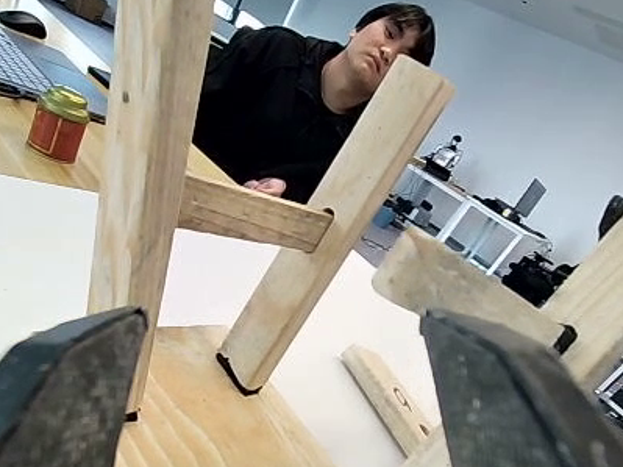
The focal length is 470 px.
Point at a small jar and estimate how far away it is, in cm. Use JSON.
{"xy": [55, 136], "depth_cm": 52.5}
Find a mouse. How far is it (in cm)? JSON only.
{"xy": [19, 21], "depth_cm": 91.6}
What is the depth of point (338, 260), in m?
0.28
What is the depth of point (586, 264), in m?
0.23
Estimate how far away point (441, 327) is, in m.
0.09
